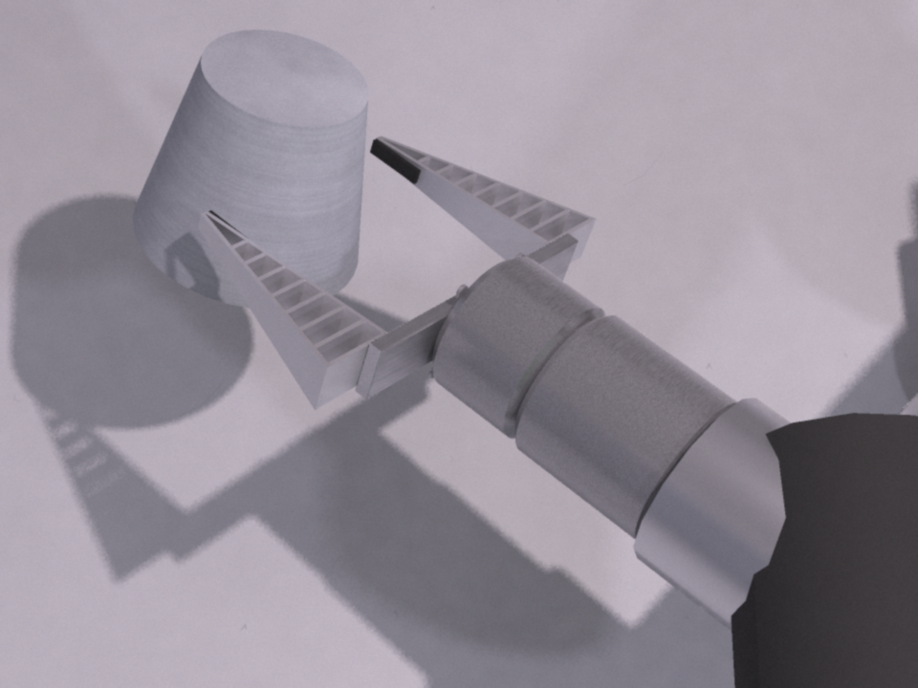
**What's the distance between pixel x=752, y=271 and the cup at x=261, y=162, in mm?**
308 millimeters

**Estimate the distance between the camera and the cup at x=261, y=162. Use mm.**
657 millimeters

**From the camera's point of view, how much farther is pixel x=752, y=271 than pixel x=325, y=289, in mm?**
177 millimeters

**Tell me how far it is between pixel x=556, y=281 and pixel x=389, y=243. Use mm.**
249 millimeters

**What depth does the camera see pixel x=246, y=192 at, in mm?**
663 millimeters

